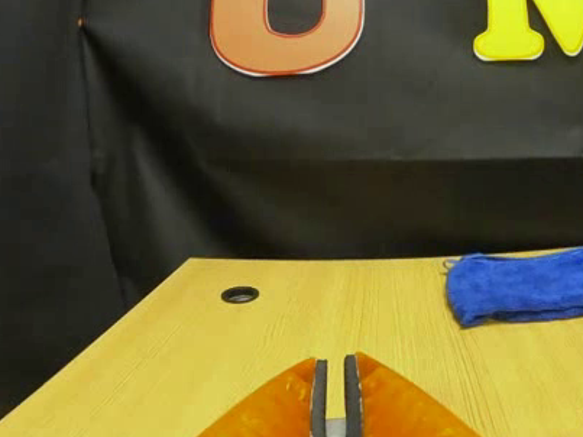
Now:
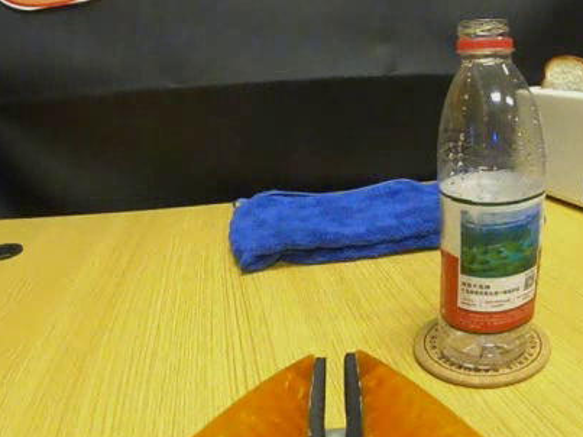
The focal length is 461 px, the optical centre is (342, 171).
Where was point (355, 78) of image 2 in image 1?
[553, 157]
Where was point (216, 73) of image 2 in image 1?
[435, 147]
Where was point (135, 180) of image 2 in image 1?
[354, 233]
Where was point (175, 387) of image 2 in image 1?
hidden
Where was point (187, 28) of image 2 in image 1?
[408, 105]
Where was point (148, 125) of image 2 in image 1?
[371, 188]
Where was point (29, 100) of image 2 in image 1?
[258, 158]
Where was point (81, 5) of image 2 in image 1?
[308, 75]
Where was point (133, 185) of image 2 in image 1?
[353, 238]
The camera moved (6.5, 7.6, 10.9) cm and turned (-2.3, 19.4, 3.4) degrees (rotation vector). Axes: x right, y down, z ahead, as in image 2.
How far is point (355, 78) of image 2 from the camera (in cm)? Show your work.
Match in image 1: (553, 157)
Lens distortion: too large to triangulate
Depth ≈ 59.3 cm
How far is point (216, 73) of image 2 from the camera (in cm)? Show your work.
Match in image 1: (435, 147)
Lens distortion: too large to triangulate
Depth ≈ 56.8 cm
